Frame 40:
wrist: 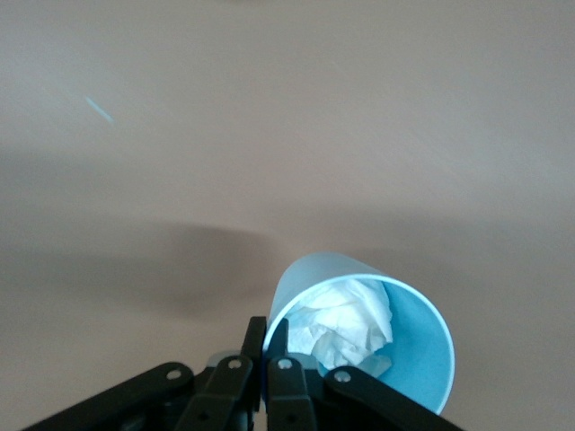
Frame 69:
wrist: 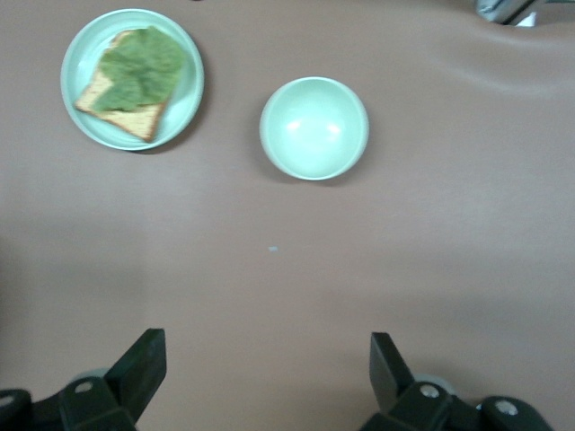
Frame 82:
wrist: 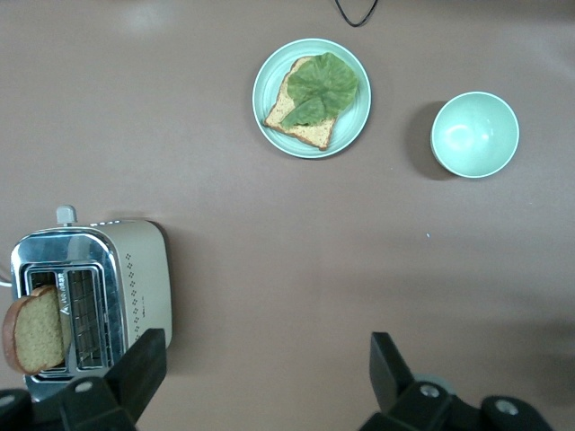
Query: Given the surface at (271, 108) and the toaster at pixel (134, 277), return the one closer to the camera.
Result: toaster at pixel (134, 277)
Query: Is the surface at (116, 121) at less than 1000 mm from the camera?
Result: yes
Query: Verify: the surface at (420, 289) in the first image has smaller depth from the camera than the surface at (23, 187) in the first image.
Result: no
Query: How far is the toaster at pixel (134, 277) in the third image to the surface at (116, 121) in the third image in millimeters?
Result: 303
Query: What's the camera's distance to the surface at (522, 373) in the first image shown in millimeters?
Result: 348
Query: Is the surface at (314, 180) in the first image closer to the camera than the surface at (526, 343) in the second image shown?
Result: yes
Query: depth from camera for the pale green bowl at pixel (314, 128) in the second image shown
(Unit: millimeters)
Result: 494
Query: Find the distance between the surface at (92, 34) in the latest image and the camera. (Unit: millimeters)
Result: 620
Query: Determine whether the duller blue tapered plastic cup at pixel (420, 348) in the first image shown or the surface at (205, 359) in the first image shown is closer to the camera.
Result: duller blue tapered plastic cup at pixel (420, 348) in the first image shown
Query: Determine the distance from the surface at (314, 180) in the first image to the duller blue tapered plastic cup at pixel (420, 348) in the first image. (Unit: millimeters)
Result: 156
